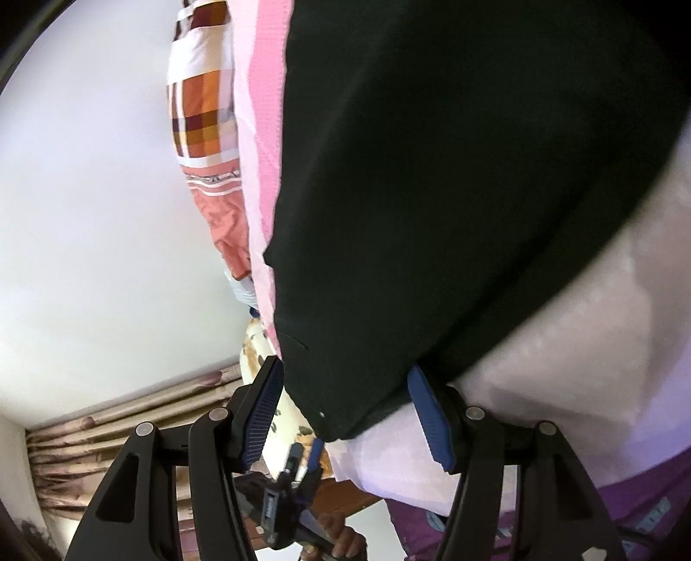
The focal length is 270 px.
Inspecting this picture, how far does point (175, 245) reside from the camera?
68.7 centimetres

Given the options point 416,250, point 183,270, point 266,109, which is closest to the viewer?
point 416,250

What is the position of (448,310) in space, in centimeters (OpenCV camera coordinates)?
(3.8, 0.7, 9.2)

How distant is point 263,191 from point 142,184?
44.3cm

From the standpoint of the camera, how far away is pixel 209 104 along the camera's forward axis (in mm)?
337

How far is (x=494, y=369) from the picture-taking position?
86mm

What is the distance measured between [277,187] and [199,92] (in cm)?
29.4

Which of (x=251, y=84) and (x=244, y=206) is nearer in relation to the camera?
(x=251, y=84)

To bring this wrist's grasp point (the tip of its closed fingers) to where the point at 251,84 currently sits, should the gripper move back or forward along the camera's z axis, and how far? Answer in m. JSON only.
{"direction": "forward", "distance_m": 0.110}

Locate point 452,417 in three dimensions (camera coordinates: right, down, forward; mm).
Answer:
(37, 43, 79)

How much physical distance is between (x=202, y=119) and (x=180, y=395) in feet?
4.193

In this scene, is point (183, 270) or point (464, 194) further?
point (183, 270)

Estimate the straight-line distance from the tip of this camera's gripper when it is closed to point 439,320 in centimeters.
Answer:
5.4

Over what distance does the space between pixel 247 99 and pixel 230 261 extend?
1.498 ft

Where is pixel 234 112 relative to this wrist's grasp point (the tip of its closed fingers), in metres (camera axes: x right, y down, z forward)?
(-0.204, -0.371, 0.250)

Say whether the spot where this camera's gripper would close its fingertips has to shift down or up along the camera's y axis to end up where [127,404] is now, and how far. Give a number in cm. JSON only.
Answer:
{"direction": "down", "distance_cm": 57.5}

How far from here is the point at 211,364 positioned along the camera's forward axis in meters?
1.253

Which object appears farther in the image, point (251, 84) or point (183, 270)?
point (183, 270)

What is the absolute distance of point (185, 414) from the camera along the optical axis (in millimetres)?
1060

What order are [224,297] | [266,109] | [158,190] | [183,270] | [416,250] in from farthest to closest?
[224,297] > [183,270] > [158,190] > [266,109] > [416,250]

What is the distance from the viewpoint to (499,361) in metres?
0.084

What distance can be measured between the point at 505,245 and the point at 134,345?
1260 millimetres

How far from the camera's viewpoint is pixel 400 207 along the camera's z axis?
9.4cm

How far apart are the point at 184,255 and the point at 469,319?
33.71 inches

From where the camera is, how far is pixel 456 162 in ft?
0.223

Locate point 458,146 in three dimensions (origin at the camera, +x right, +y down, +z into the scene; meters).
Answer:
(0.034, -0.043, 0.065)

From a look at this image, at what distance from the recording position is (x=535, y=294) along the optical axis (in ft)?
0.210
